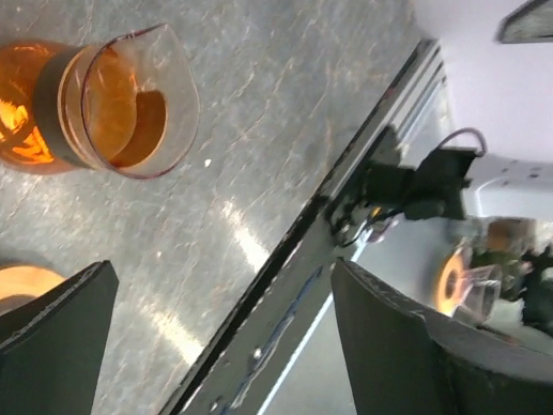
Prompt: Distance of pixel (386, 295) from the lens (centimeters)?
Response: approx. 11.1 centimeters

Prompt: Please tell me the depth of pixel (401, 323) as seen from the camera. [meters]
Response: approx. 0.095 meters

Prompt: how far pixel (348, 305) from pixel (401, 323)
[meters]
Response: approx. 0.038 meters

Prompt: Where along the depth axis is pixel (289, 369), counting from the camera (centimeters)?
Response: approx. 59.8 centimeters

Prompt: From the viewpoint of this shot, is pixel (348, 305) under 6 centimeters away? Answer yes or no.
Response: no

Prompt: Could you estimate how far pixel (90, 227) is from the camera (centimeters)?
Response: approx. 35.1 centimeters

